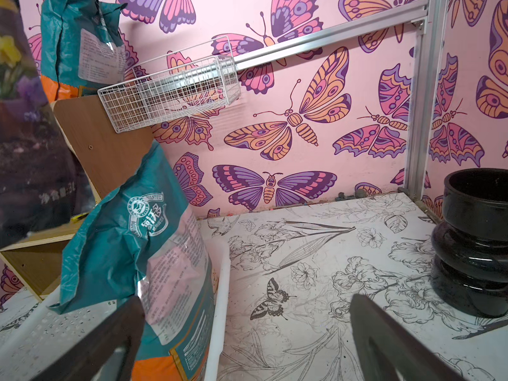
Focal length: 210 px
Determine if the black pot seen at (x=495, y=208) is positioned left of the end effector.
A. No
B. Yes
A. No
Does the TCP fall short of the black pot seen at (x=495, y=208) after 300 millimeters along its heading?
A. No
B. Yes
A. No
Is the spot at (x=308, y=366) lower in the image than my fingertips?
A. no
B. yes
B. yes
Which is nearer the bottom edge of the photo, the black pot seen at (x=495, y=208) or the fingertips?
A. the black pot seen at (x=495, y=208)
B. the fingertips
B. the fingertips
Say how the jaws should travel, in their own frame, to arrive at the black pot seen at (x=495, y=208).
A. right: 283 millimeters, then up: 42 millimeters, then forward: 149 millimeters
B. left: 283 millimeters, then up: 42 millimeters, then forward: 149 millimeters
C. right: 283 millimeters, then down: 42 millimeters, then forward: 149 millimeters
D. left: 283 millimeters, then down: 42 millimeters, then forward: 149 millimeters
C. right: 283 millimeters, then down: 42 millimeters, then forward: 149 millimeters
